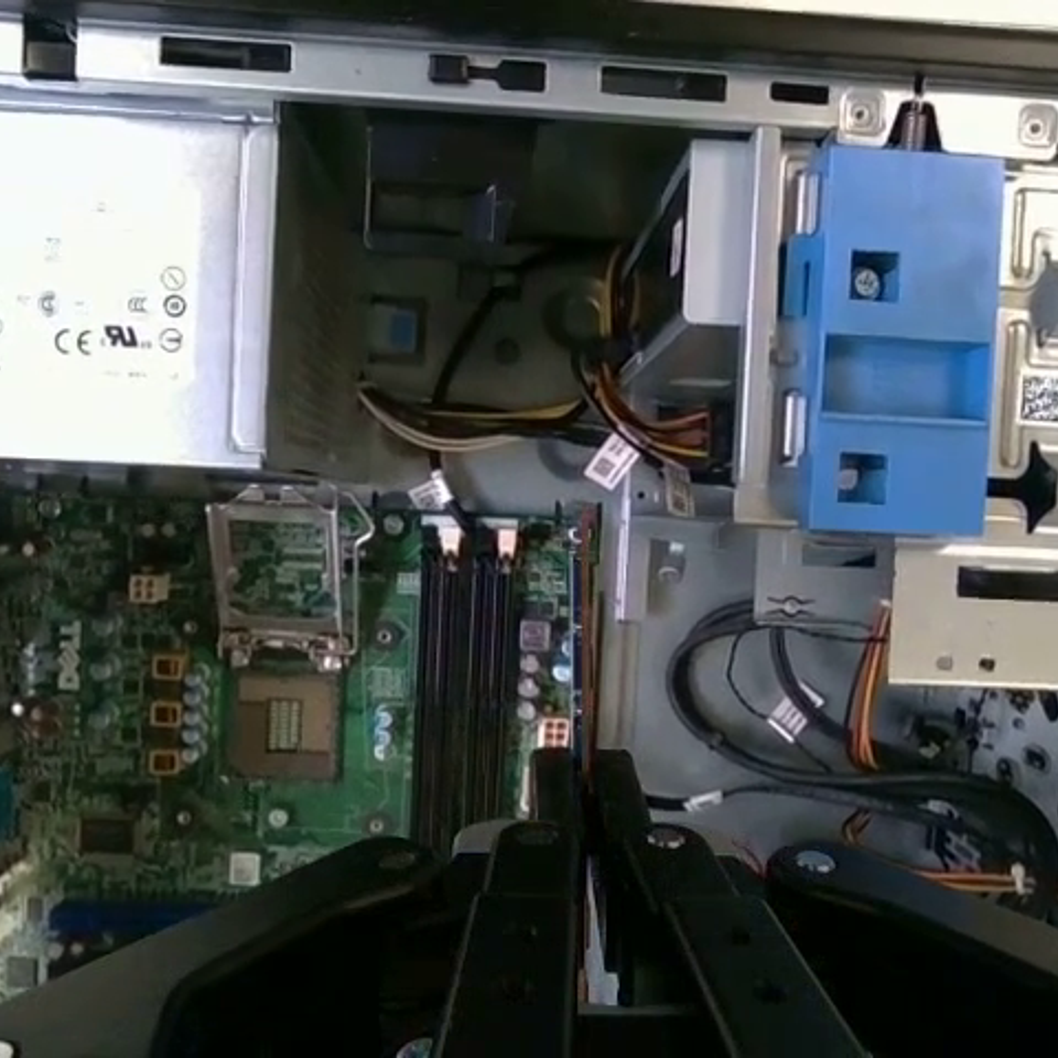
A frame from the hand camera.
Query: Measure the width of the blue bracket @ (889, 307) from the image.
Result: about 43 millimeters
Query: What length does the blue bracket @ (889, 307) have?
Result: about 81 millimeters
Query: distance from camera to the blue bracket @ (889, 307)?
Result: about 185 millimeters
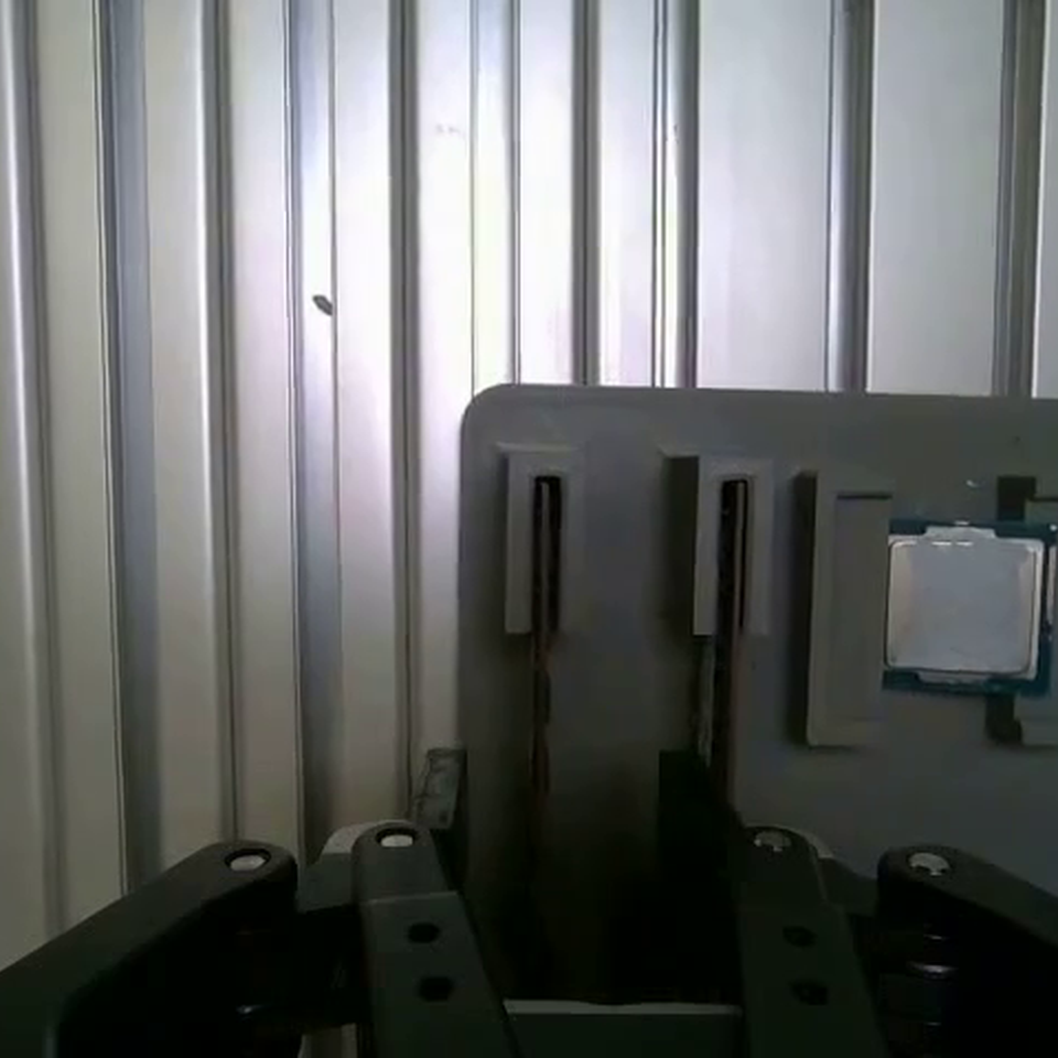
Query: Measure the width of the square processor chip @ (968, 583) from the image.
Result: about 33 millimeters
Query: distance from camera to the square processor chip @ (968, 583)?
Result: about 184 millimeters
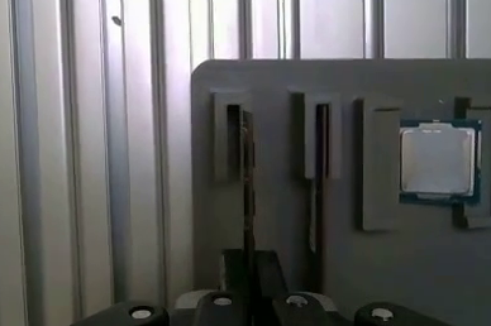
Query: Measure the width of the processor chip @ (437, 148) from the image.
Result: about 33 millimeters
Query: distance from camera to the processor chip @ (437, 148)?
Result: about 216 millimeters
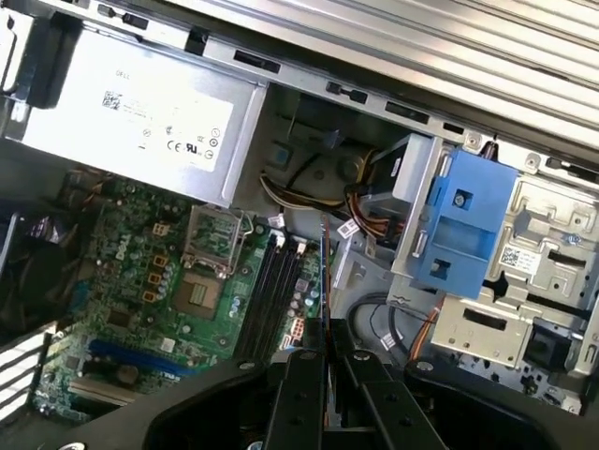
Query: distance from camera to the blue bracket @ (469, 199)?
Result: about 221 millimeters
